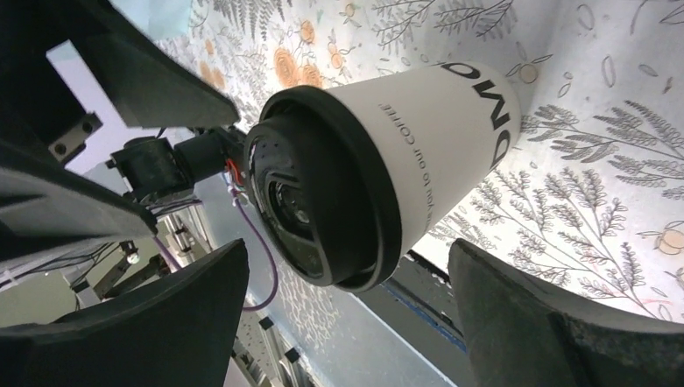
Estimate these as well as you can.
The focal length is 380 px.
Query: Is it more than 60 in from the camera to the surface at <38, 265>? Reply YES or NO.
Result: NO
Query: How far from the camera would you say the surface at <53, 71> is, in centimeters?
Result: 20 cm
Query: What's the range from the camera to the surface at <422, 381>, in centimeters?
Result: 41 cm
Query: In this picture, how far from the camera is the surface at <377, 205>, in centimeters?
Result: 13 cm
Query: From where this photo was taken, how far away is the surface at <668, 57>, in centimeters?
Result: 14 cm
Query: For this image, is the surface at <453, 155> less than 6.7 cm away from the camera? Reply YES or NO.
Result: NO
